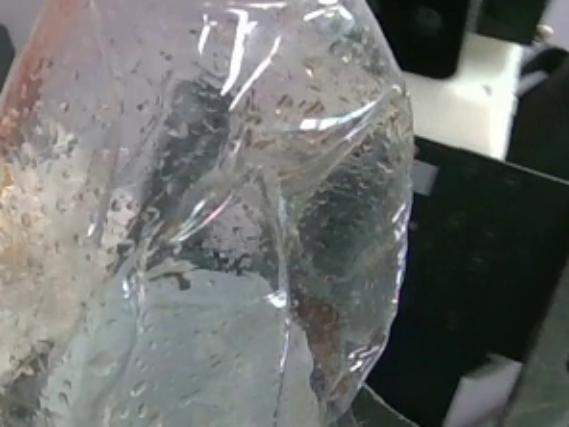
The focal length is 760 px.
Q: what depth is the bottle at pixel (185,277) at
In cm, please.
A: 7.2 centimetres
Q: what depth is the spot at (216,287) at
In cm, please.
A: 7.3 centimetres
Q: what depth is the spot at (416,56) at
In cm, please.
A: 22.0 centimetres
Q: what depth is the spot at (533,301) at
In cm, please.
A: 20.4 centimetres
